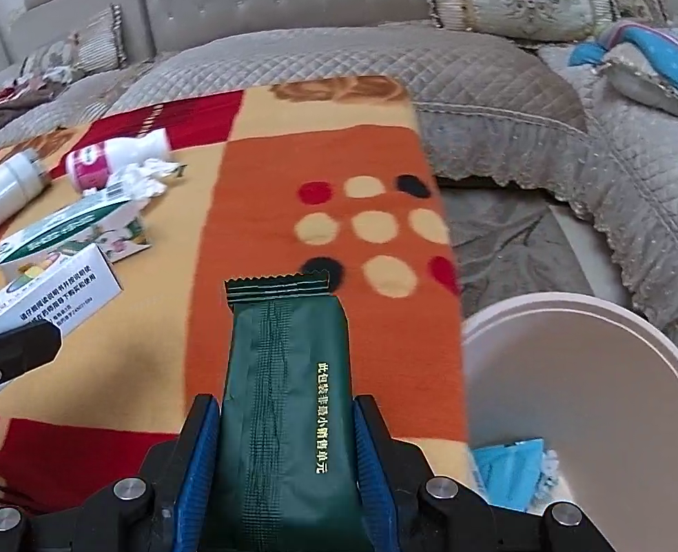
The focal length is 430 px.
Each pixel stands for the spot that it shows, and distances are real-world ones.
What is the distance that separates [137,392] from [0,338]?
0.337ft

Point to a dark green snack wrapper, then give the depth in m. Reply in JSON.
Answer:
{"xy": [286, 431], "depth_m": 0.106}

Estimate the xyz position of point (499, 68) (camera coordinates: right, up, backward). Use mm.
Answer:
(426, 526, -942)

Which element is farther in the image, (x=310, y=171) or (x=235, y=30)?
(x=235, y=30)

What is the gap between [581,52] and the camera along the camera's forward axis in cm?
102.3

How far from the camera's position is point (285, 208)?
1.061ft

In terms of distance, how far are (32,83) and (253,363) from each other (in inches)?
71.43

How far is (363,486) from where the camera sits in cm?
9.6

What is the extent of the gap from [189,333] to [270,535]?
168 mm

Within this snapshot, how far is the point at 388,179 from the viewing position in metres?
0.341

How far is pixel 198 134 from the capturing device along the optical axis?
0.460 meters

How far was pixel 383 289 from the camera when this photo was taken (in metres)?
0.253

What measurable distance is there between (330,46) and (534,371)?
103.6cm

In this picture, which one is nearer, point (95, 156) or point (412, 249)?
point (412, 249)

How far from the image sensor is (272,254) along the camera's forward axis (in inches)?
11.21

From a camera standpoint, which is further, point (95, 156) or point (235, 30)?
point (235, 30)

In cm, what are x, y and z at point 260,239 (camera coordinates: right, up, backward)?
(-5.5, 2.6, -29.9)

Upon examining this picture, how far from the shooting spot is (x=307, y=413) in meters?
0.109
